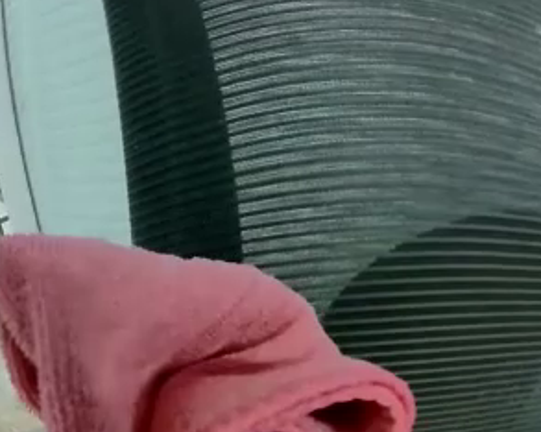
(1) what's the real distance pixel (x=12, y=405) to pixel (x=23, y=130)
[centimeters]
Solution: 94 cm.
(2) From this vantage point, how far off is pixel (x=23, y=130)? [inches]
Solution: 9 in.
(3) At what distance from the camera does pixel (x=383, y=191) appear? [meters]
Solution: 0.13 m.
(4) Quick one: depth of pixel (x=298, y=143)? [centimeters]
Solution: 13 cm.
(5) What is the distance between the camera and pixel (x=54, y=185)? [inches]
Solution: 10 in.
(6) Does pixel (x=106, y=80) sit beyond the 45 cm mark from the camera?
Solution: No.
